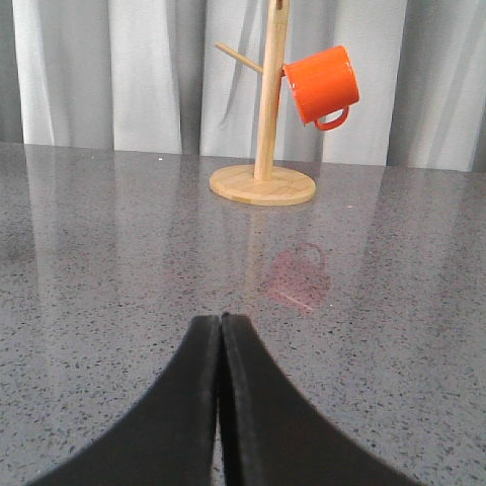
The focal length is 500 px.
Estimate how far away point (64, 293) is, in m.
0.369
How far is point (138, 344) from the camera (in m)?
0.316
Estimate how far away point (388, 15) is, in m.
0.655
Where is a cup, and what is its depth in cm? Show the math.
Pixel: (321, 80)
Endpoints: (296, 101), (356, 79)
Size in pixels = sqrt((356 - 296)^2 + (101 - 79)^2) = 64 px
Actual size: about 6.9 cm
Distance from the camera = focal length * actual size / size in pixels = 500 * 6.9 / 64 = 53.9 cm
